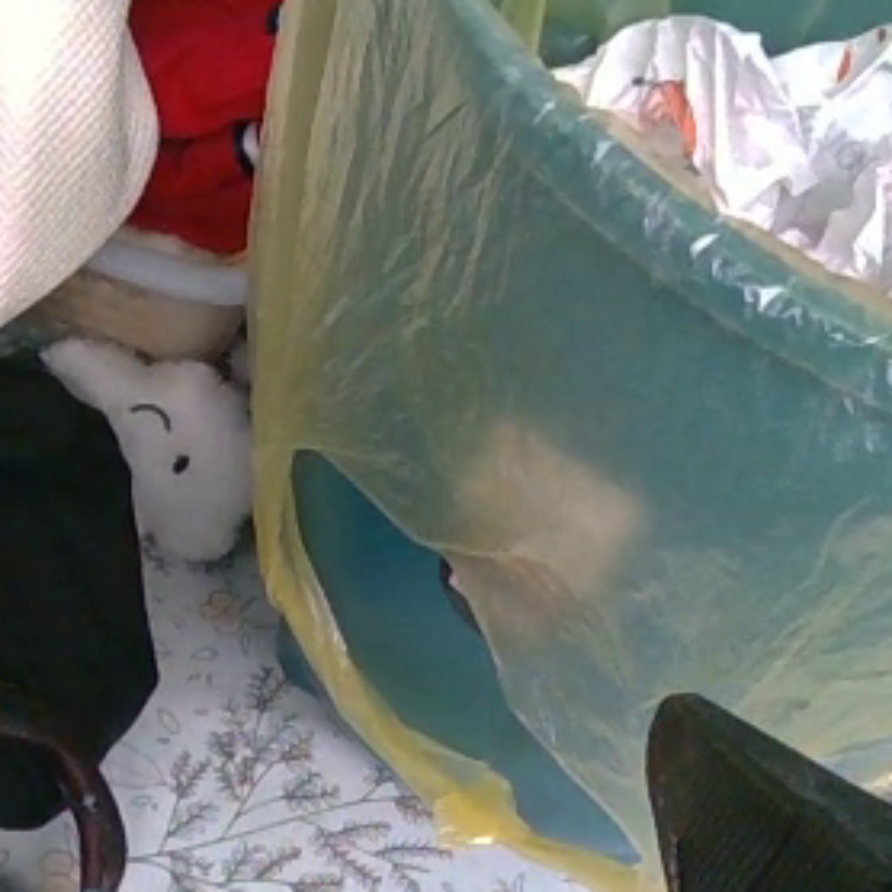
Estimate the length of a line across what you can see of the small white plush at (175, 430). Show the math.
Physical size ≈ 7.3 cm
Endpoints: (128, 350), (238, 538)
Size in the image = √((238 - 128)² + (538 - 350)²) = 218 px
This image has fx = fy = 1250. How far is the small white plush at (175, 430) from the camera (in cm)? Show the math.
Distance from the camera = focal length × physical size / size in the image = 1250 × 7.3 / 218 = 41.9 cm
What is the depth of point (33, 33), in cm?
31.5
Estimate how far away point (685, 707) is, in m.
0.14
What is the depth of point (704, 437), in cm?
18.1
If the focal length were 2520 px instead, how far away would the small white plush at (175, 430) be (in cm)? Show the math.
Distance from the camera = focal length × physical size / size in the image = 2520 × 7.3 / 218 = 84.4 cm
